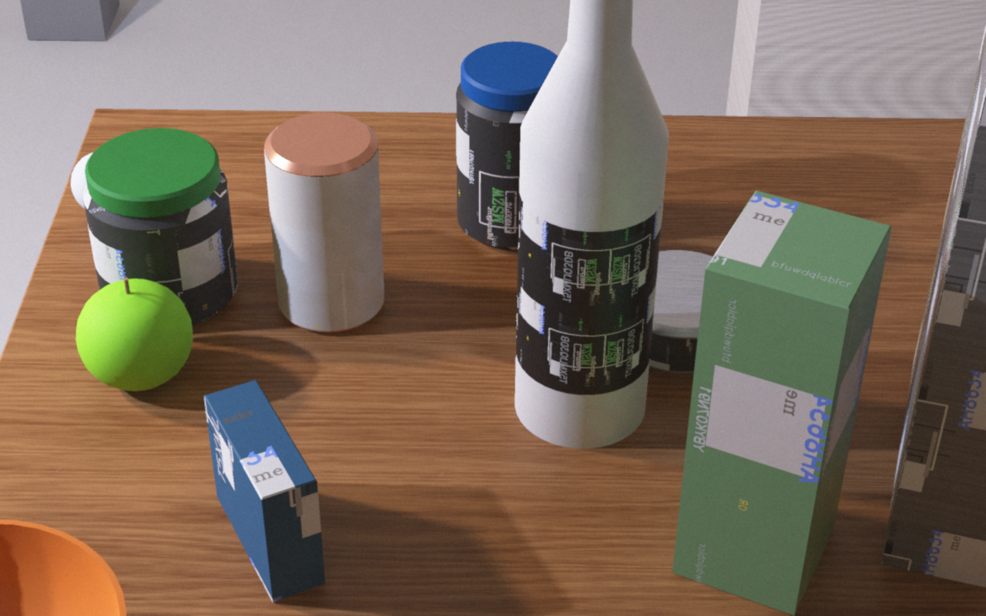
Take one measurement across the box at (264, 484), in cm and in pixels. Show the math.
Real size ~ 11.2 cm
Edges: (216, 392), (317, 585)
Size in the image = sqrt((317 - 216)**2 + (585 - 392)**2) = 218 px
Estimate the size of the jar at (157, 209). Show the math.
Real size ~ 10.0 cm
Edges: (148, 128), (166, 287)
Size in the image = sqrt((166 - 148)**2 + (287 - 128)**2) = 160 px
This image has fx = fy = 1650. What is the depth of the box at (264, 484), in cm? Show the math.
Depth = focal length * real size / size in the image = 1650 * 11.2 / 218 = 84.8 cm
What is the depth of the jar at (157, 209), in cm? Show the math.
Depth = focal length * real size / size in the image = 1650 * 10.0 / 160 = 103.1 cm
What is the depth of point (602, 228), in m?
0.838
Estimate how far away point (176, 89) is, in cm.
276.8
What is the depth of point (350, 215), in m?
0.959
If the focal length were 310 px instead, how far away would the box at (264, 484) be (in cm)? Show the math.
Depth = focal length * real size / size in the image = 310 * 11.2 / 218 = 15.9 cm
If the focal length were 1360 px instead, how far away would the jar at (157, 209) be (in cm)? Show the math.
Depth = focal length * real size / size in the image = 1360 * 10.0 / 160 = 85.0 cm
